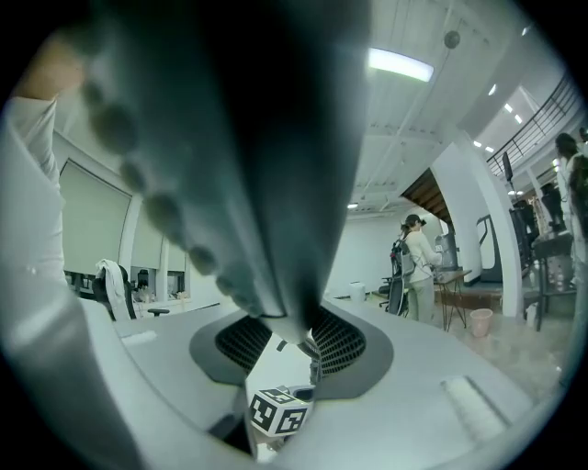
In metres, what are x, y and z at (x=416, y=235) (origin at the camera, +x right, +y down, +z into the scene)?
(1.323, 0.058, 1.229)

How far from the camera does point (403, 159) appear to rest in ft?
7.199

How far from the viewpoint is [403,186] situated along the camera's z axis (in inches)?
109.51

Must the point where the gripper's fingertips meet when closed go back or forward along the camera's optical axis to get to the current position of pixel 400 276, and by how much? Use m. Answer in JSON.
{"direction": "forward", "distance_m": 1.131}

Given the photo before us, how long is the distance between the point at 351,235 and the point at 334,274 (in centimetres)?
136.6

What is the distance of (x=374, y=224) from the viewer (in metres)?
4.359

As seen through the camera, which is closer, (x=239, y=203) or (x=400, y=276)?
(x=239, y=203)

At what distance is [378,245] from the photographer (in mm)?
4142

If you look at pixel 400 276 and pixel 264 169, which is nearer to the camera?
pixel 264 169

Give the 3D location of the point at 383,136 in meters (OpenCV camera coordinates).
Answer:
(1.243, -1.321, 1.536)

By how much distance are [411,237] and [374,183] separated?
2.285 metres

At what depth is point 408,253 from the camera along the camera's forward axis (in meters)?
1.236

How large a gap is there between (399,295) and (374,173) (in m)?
2.227

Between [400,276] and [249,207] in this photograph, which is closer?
[249,207]

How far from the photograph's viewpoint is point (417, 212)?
376.7 cm

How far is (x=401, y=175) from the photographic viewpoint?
2.710 metres

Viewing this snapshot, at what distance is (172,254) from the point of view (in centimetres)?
293.3

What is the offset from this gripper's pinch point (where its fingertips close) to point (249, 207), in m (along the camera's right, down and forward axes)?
(-0.009, -0.061, -0.059)

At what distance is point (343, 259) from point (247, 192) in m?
4.542

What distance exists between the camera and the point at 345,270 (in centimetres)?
411.3

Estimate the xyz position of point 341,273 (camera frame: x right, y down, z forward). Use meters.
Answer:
(1.442, 1.342, 4.110)

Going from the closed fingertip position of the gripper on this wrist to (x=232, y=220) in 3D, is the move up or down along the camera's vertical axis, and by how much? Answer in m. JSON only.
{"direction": "up", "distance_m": 0.056}

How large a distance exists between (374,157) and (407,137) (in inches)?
29.44

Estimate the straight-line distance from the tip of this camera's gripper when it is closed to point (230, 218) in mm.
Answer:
84

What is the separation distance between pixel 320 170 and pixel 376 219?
5173 mm
